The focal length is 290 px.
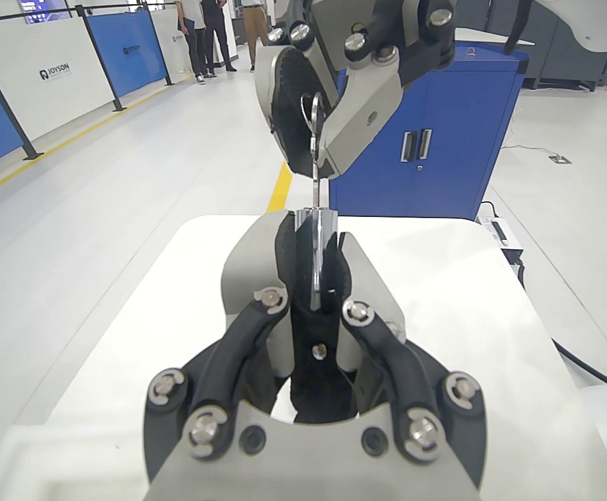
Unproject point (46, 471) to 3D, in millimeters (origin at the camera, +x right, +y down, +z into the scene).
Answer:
(-240, 207, 256)

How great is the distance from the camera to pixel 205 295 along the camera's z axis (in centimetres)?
45.0

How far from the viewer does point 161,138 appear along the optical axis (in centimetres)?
277.5

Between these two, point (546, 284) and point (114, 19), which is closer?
point (546, 284)

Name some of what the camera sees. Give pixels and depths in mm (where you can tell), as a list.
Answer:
- key (314, 118)
- lock (320, 264): 117 mm

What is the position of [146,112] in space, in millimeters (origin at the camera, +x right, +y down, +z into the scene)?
(-1956, -1712, 3510)

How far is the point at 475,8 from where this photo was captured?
9.000ft

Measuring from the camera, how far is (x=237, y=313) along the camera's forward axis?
3.84 inches

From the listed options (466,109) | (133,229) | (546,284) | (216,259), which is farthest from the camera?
(133,229)

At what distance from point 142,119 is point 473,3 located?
3.912 metres

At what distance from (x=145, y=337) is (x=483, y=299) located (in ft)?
1.573

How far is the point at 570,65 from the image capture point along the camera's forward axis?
3.143 metres

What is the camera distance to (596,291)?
1146mm

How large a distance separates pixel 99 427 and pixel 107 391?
0.069 metres

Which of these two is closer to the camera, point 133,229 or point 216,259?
point 216,259

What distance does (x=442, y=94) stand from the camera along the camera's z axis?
0.878 metres

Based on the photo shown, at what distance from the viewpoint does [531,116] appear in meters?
2.740

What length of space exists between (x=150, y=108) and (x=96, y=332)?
3.519 m
